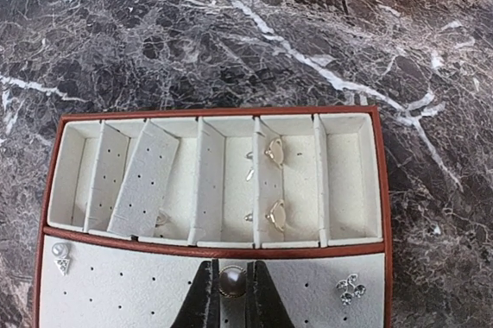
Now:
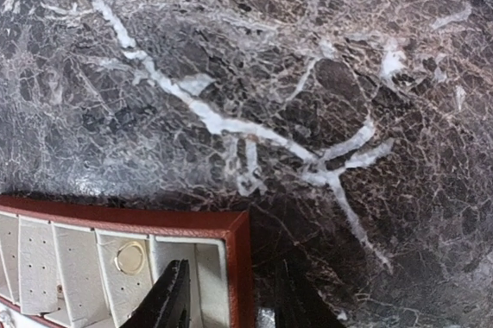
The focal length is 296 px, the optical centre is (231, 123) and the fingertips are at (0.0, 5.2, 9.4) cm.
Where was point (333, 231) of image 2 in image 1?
[421, 157]
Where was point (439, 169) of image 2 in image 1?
[474, 122]
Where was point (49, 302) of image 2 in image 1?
[146, 225]
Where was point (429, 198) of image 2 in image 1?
[472, 139]
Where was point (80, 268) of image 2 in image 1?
[212, 172]
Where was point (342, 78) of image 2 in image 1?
[411, 66]
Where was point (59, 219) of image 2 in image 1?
[211, 113]
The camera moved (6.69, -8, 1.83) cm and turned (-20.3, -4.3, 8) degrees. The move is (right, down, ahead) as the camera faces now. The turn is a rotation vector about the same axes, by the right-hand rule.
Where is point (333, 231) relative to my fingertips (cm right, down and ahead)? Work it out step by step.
In image 1: (421, 157)
Lens distortion: significant, but it mostly cancels in the depth
Corrected for the turn = (421, 157) rotated by (20.3, 4.3, -8) degrees = (458, 18)
Shift in y = 18 − 231 = -213 px
Pixels from centre = 18 − 123 = -105 px
Depth = (focal length × move down − pixels from centre × move ahead) / shift = (296 × (-8) − (-105) × 1.83) / (-213) = (-2368 − (-192.15)) / (-213) = -2175.85 / (-213) = 10.2 cm
Right of the camera ≈ 3.9 cm
Down from the camera ≈ 4.1 cm
From the fingertips = (right, down, depth) − fingertips = (3.9, 4.1, 10.2) − (0.0, 5.2, 9.4) = (3.9, -1.1, 0.8) cm
If I closed now, would that point be between the fingertips? maybe
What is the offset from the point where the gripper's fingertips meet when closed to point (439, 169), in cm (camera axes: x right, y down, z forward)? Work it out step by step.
In image 1: (474, 122)
Lens distortion: too large to triangulate
Estimated depth ≈ 8.9 cm
Right of the camera ≈ 7.6 cm
Down from the camera ≈ 1.7 cm
From the fingertips = (right, down, depth) − fingertips = (7.6, 1.7, 8.9) − (0.0, 5.2, 9.4) = (7.6, -3.5, -0.5) cm
If I closed now, would that point be between the fingertips? no
